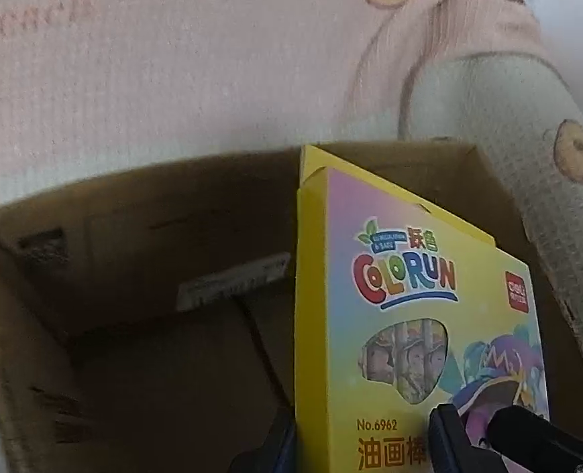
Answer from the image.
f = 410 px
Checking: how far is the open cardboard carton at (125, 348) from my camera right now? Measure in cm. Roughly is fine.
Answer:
28cm
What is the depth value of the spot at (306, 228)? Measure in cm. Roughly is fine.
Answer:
12cm
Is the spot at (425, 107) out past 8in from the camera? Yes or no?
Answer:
yes
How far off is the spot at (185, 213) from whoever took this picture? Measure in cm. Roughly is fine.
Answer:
20cm
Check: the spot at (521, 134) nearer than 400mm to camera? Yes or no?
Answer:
yes
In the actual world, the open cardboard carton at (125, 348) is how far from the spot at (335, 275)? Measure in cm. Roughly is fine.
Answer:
22cm
